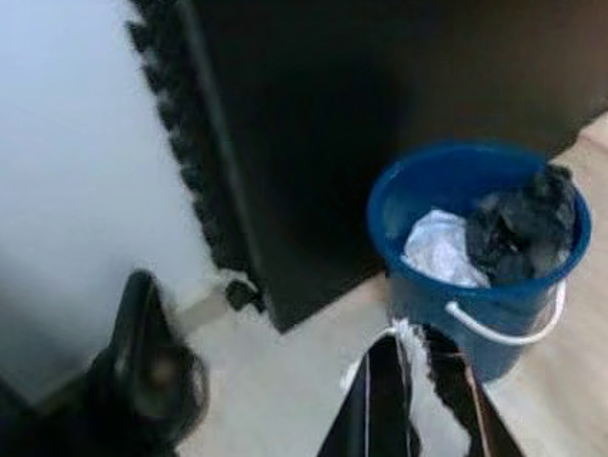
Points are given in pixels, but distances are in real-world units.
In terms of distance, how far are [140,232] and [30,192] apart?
0.16 m

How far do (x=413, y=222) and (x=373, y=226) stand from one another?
167 mm

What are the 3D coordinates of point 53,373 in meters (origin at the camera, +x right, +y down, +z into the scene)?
(-0.364, 0.214, 0.883)

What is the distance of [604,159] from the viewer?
3.859 feet

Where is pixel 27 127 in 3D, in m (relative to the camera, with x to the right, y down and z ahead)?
(-0.292, -0.107, 0.659)

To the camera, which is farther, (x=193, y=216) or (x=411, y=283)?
(x=193, y=216)

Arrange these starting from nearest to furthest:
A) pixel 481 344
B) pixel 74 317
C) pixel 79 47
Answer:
1. pixel 79 47
2. pixel 481 344
3. pixel 74 317

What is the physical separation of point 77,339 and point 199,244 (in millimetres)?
220

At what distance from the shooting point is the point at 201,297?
0.97 meters

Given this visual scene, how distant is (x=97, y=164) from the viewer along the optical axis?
73.4 centimetres

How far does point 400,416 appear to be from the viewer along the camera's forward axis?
75 millimetres

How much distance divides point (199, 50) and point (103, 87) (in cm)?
14.8

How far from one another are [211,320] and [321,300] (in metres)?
0.19

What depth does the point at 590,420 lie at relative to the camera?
80.2cm

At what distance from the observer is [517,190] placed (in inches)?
32.38

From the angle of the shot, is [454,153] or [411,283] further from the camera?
[454,153]

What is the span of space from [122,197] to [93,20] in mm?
231

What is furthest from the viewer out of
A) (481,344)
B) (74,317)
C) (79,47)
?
(74,317)

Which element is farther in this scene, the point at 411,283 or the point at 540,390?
the point at 540,390

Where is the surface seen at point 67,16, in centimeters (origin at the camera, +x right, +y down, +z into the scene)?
(-23.4, -21.2, 61.9)

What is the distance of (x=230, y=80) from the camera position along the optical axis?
621mm

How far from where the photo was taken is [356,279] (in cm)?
100.5

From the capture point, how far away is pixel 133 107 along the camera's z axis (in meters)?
0.72
